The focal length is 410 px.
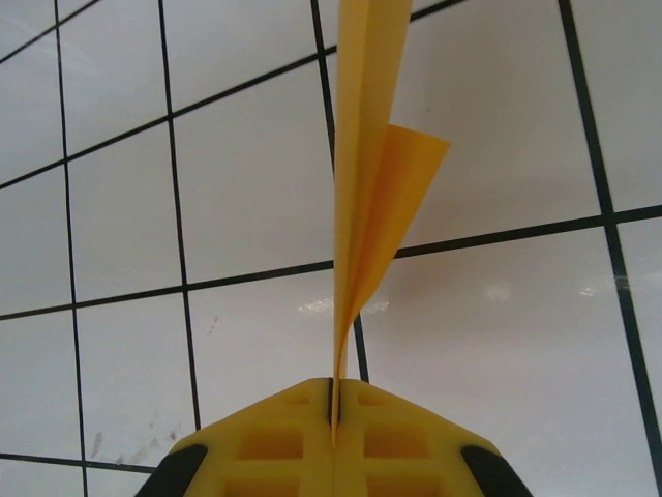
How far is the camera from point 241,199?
0.212m

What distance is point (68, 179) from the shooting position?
277 millimetres

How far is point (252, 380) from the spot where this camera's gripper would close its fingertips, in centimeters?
12.2

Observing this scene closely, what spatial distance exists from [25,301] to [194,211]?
0.172 metres

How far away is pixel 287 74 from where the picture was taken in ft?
0.666

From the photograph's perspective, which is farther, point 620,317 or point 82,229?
point 82,229

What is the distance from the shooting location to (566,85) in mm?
149

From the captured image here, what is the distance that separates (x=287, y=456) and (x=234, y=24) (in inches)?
8.67

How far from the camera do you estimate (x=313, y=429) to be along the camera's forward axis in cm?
6.8

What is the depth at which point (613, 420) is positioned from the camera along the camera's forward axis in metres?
0.139

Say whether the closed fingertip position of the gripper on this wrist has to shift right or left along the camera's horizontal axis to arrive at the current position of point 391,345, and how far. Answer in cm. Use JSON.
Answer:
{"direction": "right", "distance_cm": 2.5}

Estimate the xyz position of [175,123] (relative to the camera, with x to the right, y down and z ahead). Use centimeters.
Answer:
(-8.9, -7.3, 23.5)

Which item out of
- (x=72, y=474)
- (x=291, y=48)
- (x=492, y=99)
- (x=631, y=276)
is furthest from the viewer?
(x=72, y=474)

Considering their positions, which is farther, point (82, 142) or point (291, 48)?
point (82, 142)

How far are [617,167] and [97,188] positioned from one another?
27.9 cm

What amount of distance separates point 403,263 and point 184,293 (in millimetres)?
125

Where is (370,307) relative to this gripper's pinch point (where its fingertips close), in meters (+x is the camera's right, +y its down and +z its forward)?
(0.017, -0.010, 0.086)

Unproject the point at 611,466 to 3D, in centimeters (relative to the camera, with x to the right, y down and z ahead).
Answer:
(9.7, 7.4, 13.9)

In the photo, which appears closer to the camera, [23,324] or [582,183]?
[582,183]

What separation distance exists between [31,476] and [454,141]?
0.347 m

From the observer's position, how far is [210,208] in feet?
0.724

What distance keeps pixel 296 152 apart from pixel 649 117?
13.9 cm

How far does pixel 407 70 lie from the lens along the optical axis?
176 millimetres

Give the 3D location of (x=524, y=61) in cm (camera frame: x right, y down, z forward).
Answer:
(7.5, -7.3, 15.6)

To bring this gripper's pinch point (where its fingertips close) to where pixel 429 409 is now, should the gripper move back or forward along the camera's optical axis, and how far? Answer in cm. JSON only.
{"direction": "forward", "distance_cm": 7.2}

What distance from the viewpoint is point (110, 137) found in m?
0.260

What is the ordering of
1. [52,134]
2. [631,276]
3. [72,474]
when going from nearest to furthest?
[631,276] < [72,474] < [52,134]
